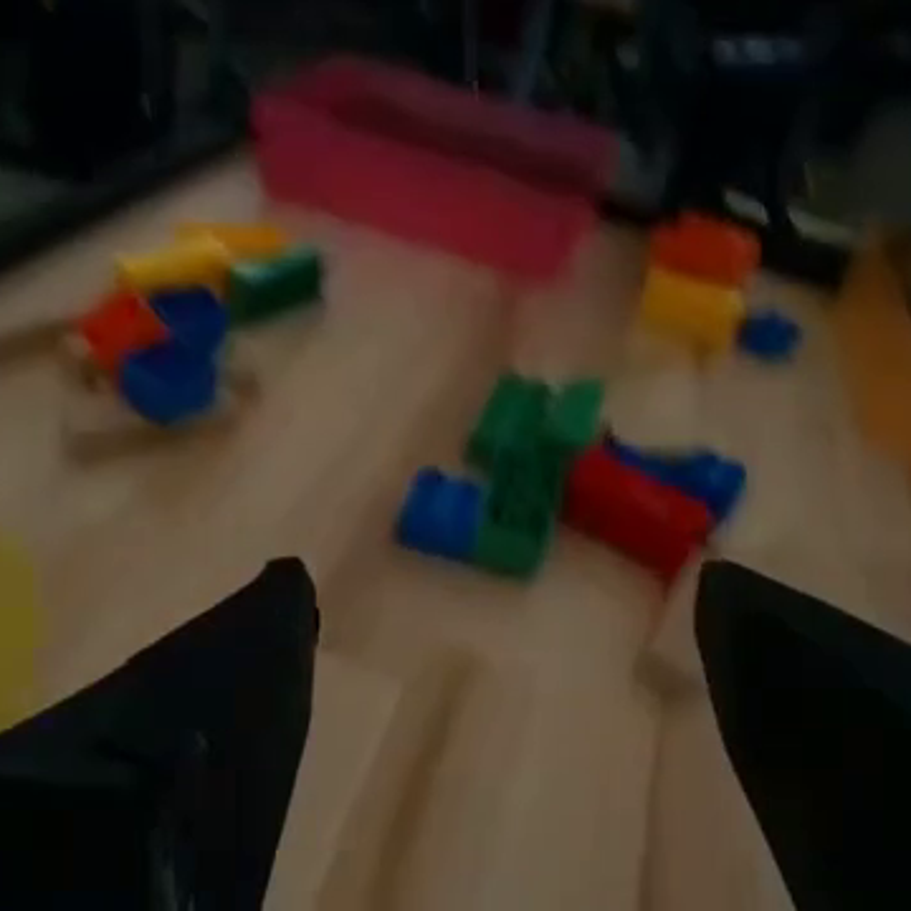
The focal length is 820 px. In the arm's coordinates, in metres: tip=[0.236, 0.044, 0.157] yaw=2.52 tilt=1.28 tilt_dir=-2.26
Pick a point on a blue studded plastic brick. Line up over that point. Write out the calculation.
Blue studded plastic brick: at (441, 517)
Going straight down, the gripper lands: below the picture
Offset right in the picture ≈ 0.021 m
Offset up in the picture ≈ 0.187 m
Picture right, in the arm's axes = (cos(yaw), sin(yaw)) = (cos(2.52), sin(2.52)) = (-0.813, 0.582)
Picture up, in the arm's axes = (-sin(yaw), cos(yaw)) = (-0.582, -0.813)
Move = offset right · picture right + offset up · picture up = 0.021 · (-0.813, 0.582) + 0.187 · (-0.582, -0.813) = (-0.126, -0.140) m
New position = tip + move = (0.236, 0.044) + (-0.126, -0.140) = (0.110, -0.096) m
Distance to move = √((-0.126)² + (-0.140)²) = 0.188 m
Lined up to begin with (within 0.02 m)? 0.188 ≥ 0.02, so no
